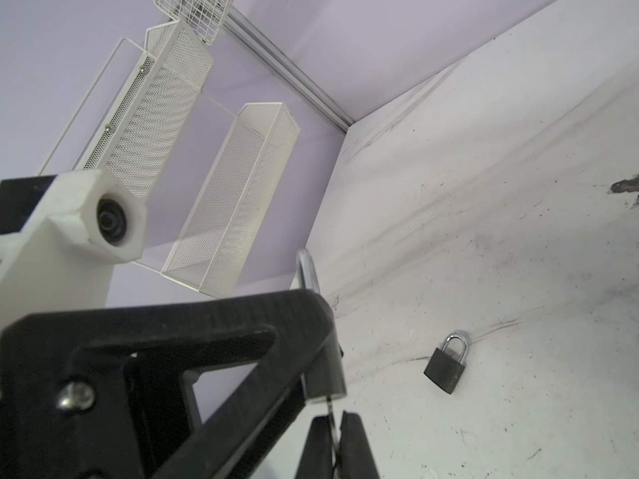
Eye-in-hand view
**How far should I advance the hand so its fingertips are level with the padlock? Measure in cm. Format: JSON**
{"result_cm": 14.9}

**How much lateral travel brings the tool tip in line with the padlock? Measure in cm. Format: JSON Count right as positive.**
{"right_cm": 10.8}

